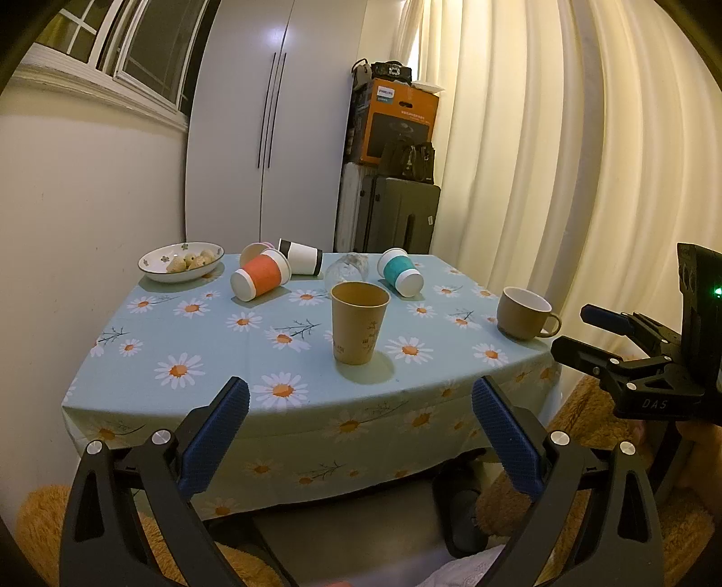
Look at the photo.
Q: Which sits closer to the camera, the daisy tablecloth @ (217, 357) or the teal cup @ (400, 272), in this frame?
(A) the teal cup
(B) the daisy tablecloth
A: B
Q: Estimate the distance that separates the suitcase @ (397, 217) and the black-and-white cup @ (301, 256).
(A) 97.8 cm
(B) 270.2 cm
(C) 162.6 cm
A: A
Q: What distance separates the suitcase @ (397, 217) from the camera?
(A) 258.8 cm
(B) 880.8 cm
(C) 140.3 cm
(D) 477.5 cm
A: C
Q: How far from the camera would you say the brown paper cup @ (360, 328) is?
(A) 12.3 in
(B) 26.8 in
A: A
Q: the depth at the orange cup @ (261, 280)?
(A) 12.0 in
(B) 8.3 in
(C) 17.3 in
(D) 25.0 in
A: C
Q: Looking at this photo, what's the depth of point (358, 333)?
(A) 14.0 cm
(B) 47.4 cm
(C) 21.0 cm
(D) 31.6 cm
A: D
